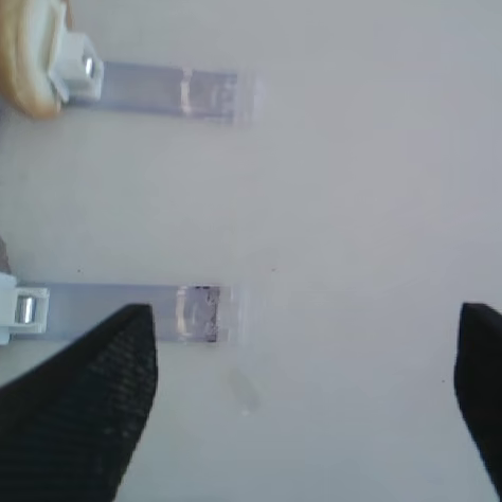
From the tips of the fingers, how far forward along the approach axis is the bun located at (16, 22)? 17.0 cm
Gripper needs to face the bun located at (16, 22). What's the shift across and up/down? 14.1 cm left; 6.9 cm up
